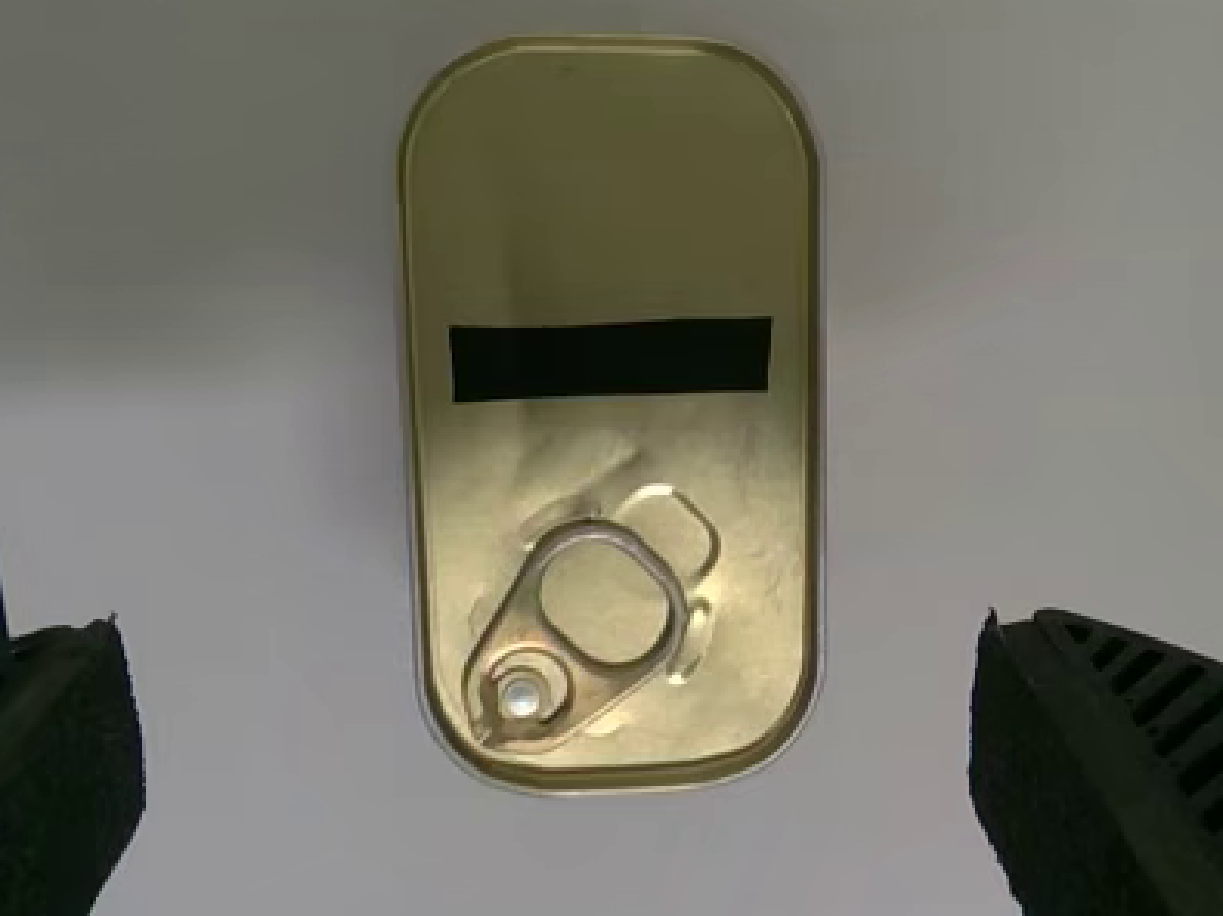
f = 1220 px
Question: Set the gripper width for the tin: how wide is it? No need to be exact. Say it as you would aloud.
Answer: two inches

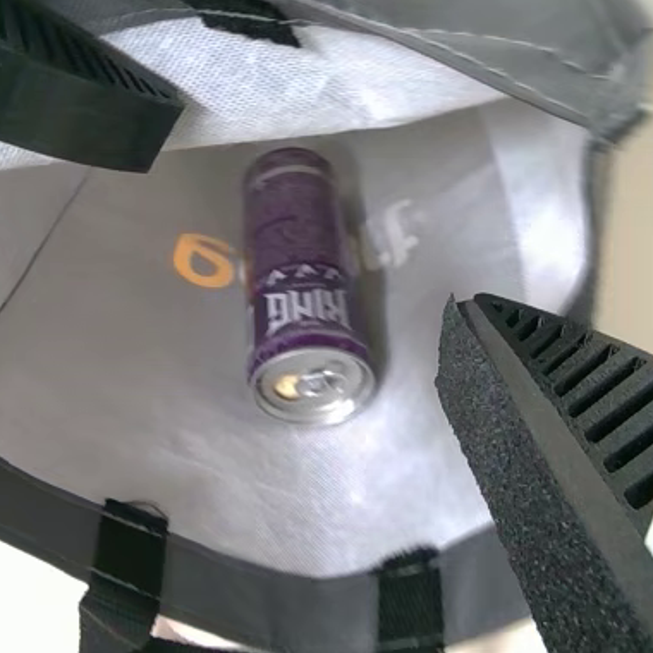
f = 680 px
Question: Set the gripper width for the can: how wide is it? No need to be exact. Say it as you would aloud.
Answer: two inches

